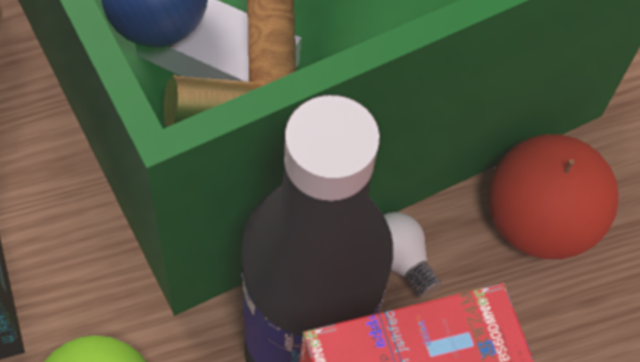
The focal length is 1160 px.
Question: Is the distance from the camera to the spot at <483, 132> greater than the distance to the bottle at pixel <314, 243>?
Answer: Yep.

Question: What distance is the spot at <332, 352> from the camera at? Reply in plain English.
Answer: Close to 0.374 m.

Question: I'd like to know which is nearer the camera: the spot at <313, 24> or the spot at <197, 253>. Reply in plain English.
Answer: The spot at <197, 253> sits closer.

